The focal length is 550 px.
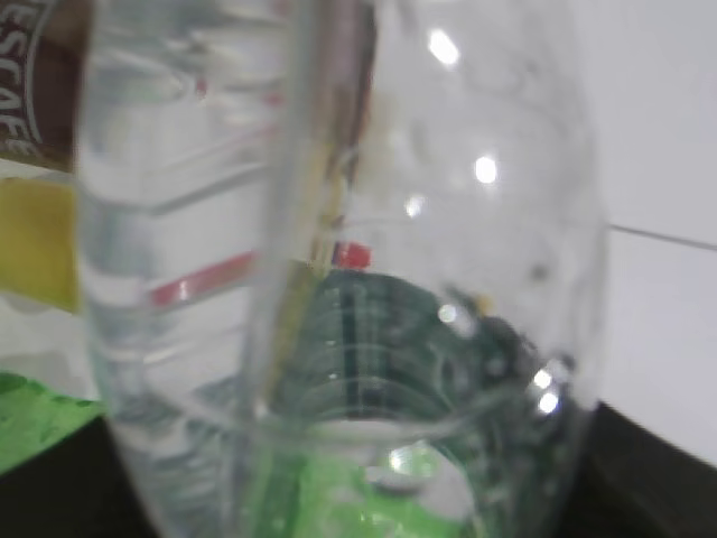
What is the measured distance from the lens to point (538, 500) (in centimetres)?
8.7

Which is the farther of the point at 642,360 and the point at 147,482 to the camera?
the point at 642,360

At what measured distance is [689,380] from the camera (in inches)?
13.00

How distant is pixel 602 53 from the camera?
1.096 ft

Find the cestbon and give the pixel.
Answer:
(335, 270)

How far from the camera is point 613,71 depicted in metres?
0.334

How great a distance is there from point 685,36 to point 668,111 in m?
0.044

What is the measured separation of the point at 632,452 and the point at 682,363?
0.306m

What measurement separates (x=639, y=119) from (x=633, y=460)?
1.024ft

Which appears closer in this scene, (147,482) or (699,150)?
(147,482)

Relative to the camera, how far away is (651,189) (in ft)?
1.092

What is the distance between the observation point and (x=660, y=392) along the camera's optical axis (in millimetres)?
334

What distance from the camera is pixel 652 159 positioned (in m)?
0.332

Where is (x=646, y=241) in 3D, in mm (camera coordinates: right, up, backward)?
(172, 4, -334)

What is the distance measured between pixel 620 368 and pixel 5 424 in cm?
31.8

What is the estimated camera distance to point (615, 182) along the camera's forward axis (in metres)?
0.337

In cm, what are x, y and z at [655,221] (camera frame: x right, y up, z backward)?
(17.7, 1.6, -33.3)

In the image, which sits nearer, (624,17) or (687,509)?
(687,509)
